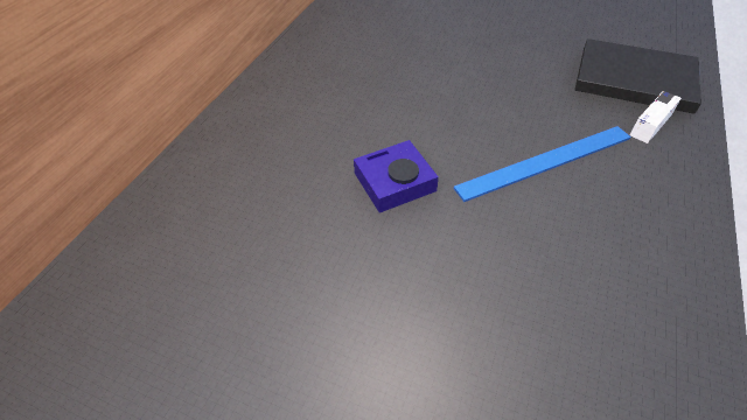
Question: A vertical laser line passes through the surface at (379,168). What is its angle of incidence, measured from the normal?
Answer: 0°

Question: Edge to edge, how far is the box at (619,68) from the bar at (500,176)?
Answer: 0.08 m

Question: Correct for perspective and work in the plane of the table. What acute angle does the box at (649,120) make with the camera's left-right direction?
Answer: 46°

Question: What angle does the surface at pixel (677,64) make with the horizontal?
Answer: 0°

